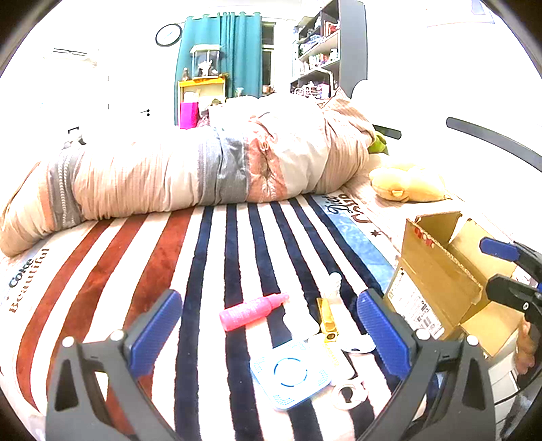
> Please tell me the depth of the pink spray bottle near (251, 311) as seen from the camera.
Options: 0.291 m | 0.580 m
0.291 m
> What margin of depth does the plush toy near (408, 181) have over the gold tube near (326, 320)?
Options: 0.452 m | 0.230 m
0.230 m
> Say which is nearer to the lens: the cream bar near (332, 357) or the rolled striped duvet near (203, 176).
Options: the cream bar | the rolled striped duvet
the cream bar
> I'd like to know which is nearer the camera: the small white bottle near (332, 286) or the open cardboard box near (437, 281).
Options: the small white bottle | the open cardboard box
the open cardboard box
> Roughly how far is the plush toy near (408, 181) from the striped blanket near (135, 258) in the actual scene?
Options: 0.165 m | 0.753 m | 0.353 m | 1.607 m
0.753 m
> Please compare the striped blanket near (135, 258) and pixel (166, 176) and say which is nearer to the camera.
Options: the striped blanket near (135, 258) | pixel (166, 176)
the striped blanket near (135, 258)
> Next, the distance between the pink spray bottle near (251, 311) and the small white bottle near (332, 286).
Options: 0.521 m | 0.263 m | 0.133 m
0.133 m
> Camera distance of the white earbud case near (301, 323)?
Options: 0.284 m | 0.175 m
0.284 m
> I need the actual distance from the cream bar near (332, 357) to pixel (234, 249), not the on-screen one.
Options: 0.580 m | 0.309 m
0.309 m
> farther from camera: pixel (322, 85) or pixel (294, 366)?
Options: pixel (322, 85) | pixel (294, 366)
pixel (322, 85)
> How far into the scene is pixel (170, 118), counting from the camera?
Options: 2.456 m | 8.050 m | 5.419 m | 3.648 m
2.456 m
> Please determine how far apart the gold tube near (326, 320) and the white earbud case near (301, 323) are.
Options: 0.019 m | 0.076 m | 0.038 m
0.038 m
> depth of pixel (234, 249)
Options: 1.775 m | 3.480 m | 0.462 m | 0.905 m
0.462 m
